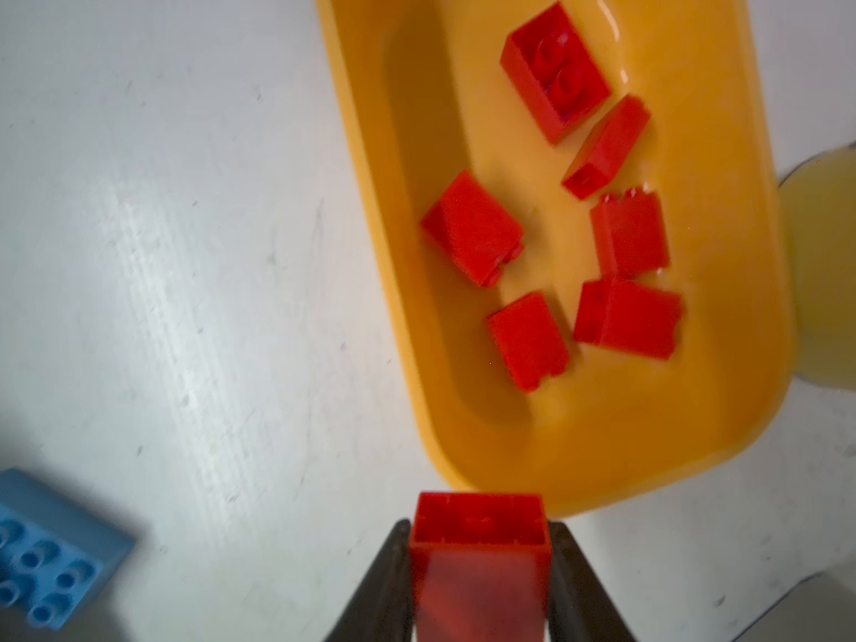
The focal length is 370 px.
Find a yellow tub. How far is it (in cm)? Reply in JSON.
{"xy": [632, 422], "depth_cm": 19.3}
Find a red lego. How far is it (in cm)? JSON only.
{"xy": [551, 70], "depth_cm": 18.0}
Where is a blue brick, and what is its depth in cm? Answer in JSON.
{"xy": [43, 542], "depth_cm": 16.0}
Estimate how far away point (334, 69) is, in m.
0.126
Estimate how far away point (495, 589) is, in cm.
8.1
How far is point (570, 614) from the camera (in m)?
0.064
